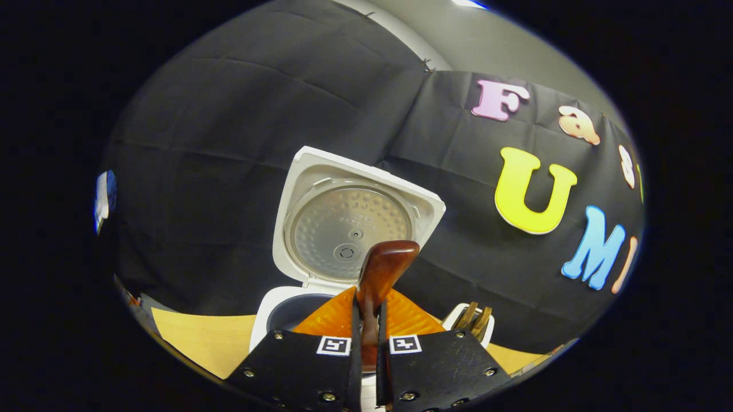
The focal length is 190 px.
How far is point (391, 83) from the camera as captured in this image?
28.72 inches

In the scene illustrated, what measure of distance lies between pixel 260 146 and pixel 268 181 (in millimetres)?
171

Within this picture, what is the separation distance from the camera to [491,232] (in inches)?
21.45

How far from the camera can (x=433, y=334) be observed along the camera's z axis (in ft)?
0.216

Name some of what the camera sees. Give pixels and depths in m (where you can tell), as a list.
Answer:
- dark inner pot (295, 311)
- white rice cooker (269, 320)
- white chopstick holder (456, 315)
- brown wooden spoon (382, 269): 0.091 m

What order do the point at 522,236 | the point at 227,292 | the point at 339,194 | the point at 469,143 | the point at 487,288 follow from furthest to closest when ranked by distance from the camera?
the point at 227,292 > the point at 469,143 > the point at 487,288 > the point at 522,236 > the point at 339,194

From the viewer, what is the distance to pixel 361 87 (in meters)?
0.675

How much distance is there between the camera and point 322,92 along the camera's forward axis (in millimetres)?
614

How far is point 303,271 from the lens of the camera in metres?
0.272

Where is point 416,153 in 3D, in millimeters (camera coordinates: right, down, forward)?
(212, -271, 746)

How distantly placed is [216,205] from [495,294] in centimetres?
119.6

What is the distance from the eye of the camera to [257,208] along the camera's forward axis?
0.710 meters

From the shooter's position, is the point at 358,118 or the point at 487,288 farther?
the point at 358,118

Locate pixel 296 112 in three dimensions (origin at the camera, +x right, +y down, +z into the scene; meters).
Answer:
(-0.288, -0.447, 0.615)

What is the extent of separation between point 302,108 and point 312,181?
630 mm

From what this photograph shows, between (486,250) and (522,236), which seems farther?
(486,250)

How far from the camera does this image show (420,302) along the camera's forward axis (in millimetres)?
659

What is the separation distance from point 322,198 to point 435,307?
71.2cm
